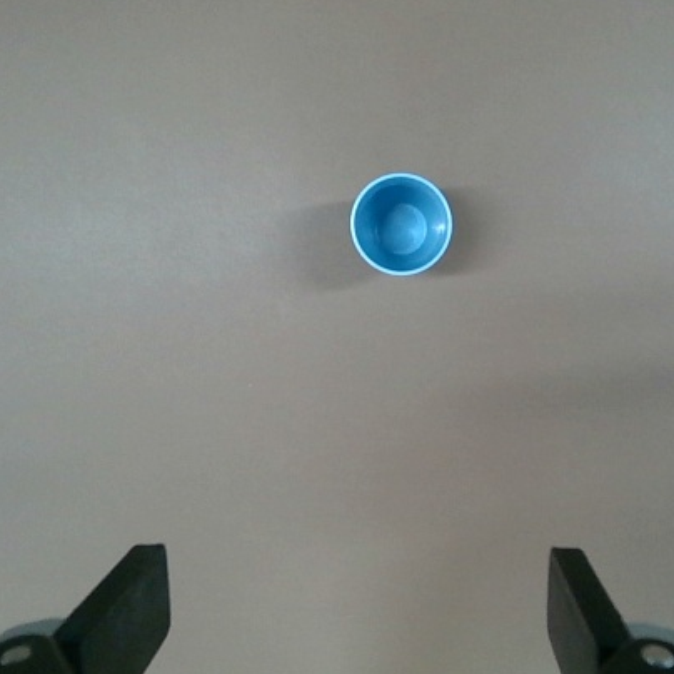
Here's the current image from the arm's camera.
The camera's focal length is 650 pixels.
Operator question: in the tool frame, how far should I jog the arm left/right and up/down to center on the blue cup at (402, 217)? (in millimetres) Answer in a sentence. To line the gripper up with the blue cup at (402, 217) in its own frame, it should move 13 millimetres right and 136 millimetres up.
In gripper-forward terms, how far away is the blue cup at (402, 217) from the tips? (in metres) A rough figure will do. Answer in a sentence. Along where the gripper points, the separation between its tips and the blue cup at (402, 217) is 0.42 metres.
